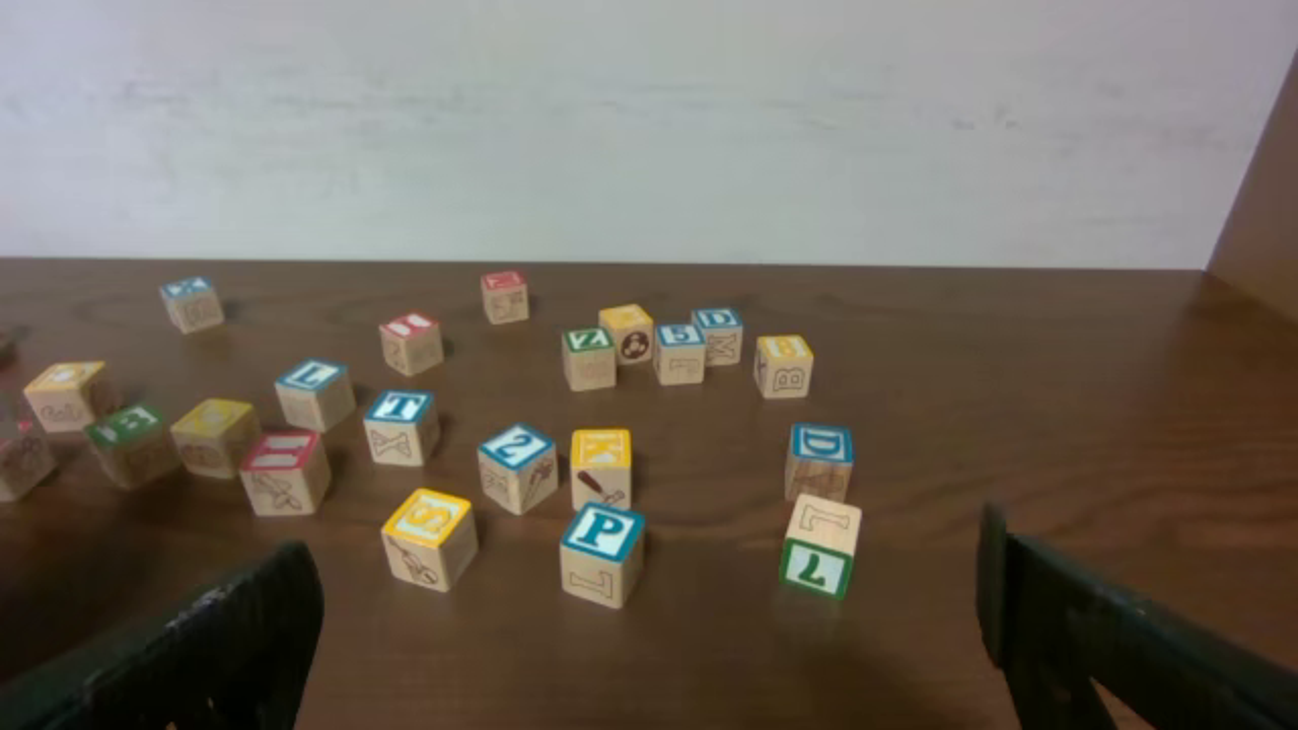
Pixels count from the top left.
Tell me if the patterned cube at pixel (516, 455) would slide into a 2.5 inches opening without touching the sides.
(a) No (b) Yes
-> b
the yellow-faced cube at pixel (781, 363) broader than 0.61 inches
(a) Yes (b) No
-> a
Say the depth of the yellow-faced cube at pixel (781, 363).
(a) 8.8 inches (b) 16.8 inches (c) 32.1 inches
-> b
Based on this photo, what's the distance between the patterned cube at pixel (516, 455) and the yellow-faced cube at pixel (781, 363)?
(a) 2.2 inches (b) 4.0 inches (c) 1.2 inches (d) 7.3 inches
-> d
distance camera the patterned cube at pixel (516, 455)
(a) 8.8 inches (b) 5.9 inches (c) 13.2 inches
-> c
